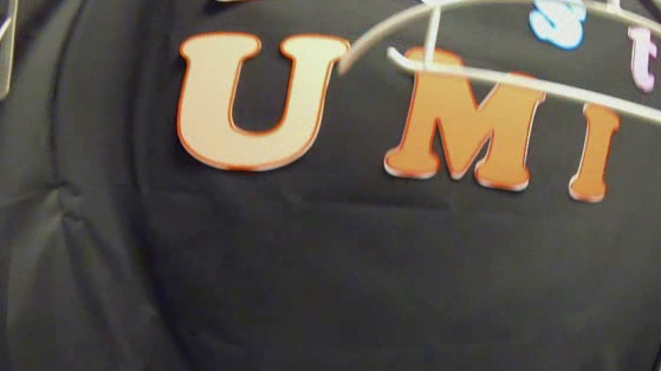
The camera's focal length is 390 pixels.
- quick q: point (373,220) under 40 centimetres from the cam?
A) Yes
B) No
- B)
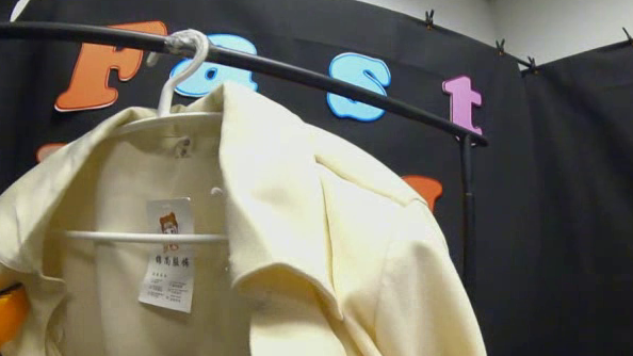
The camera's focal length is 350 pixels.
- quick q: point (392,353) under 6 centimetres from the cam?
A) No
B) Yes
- A)
